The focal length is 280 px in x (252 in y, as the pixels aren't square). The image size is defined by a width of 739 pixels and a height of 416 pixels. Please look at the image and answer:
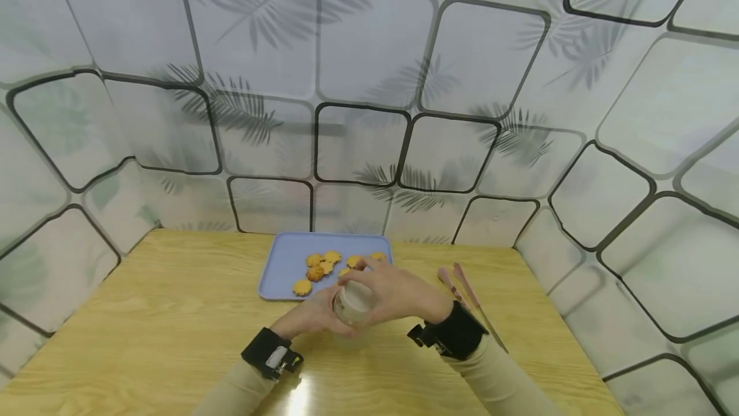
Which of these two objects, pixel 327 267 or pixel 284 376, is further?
pixel 327 267

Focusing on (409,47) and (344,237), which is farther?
(344,237)

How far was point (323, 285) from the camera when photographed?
619mm

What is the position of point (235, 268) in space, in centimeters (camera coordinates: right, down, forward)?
(-30.2, 15.3, 62.9)

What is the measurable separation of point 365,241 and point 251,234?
29.8 cm

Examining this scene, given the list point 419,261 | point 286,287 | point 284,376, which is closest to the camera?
point 284,376

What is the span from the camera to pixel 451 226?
0.751 metres

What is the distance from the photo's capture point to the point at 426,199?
69.3 centimetres

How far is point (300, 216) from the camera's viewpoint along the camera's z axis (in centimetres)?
70.1

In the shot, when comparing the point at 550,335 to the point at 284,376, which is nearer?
the point at 284,376

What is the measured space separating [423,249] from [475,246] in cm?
16.1

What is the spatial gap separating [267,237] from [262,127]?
0.322m

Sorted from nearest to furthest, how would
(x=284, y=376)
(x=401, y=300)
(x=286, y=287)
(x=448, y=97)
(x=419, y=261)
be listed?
(x=401, y=300) → (x=284, y=376) → (x=448, y=97) → (x=286, y=287) → (x=419, y=261)

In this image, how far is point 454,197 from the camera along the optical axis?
0.696 m

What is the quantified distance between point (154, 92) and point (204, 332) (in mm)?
488

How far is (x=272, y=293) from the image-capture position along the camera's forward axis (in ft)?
1.917

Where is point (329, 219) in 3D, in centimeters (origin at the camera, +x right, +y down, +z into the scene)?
(-10.1, 3.5, 71.7)

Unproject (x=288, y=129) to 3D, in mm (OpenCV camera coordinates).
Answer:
(-161, -174, 560)

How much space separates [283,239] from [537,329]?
2.025 feet

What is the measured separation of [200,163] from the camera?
0.585 m

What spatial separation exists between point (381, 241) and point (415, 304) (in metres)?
0.390

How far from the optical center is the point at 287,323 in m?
0.440

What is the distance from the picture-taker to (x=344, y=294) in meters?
0.447
